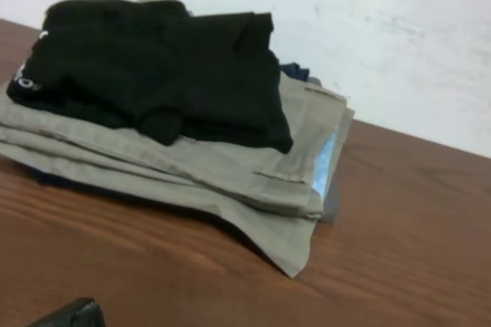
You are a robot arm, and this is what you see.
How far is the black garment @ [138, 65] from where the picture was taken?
0.330 meters

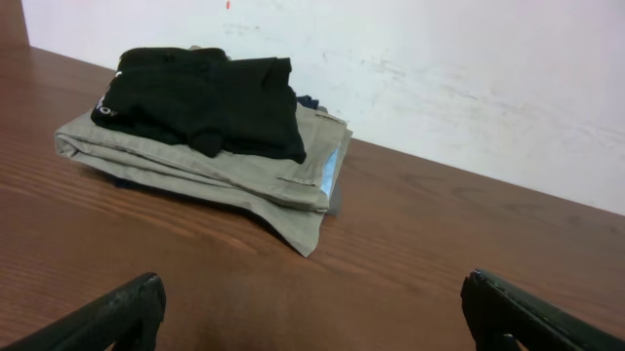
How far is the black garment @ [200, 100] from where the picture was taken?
0.333 meters

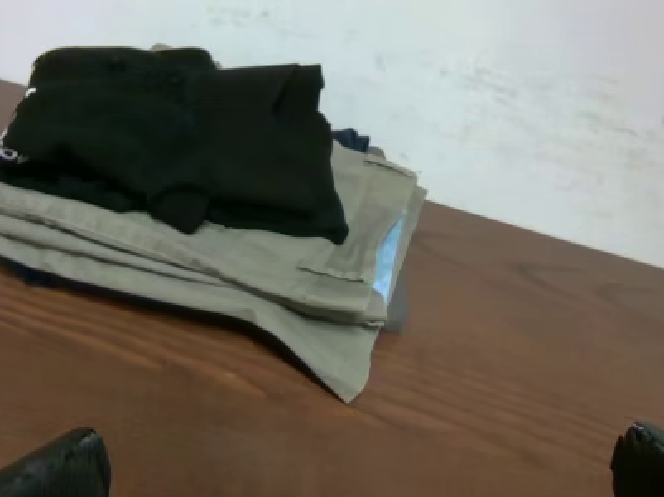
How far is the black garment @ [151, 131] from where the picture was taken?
0.330 meters

